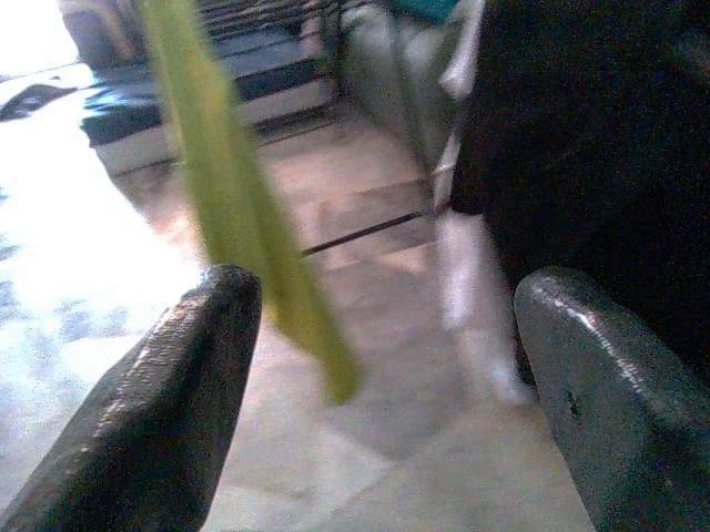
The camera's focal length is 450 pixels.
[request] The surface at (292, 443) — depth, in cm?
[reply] The depth of the surface at (292, 443) is 82.9 centimeters.
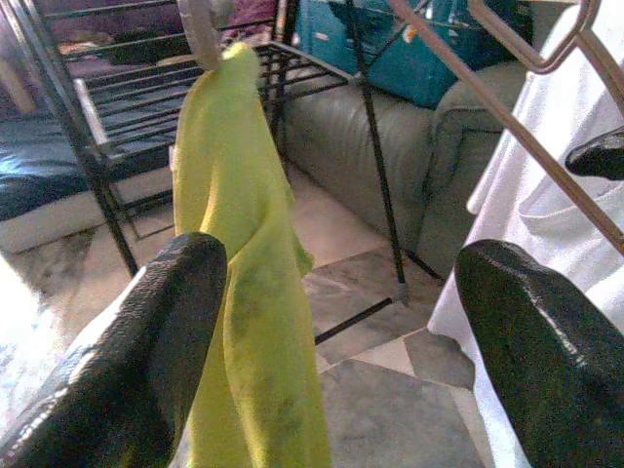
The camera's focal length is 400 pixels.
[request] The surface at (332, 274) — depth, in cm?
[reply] The depth of the surface at (332, 274) is 108.5 centimeters.
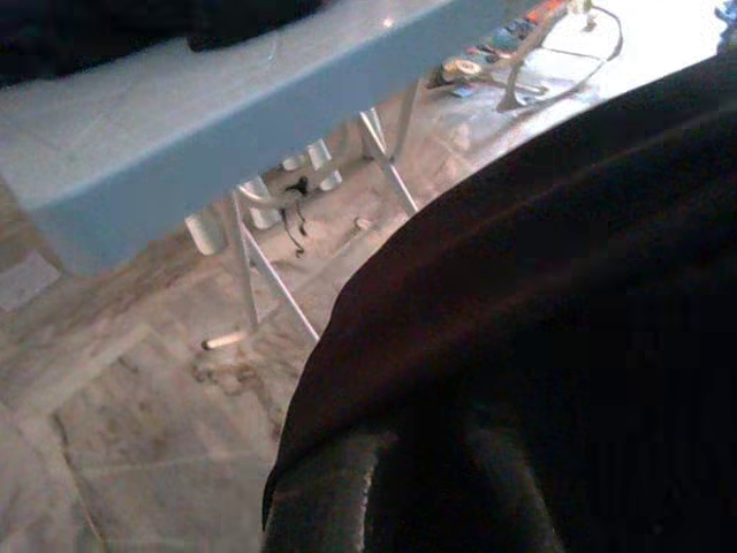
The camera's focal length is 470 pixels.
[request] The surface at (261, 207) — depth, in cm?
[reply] The depth of the surface at (261, 207) is 80.1 centimeters.
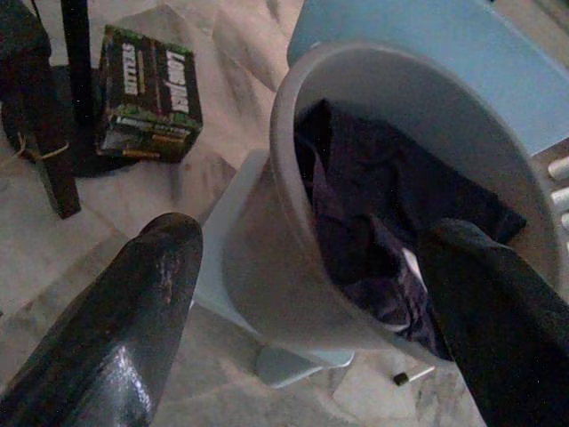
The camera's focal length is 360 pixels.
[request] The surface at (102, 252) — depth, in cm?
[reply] The depth of the surface at (102, 252) is 72.3 centimeters.
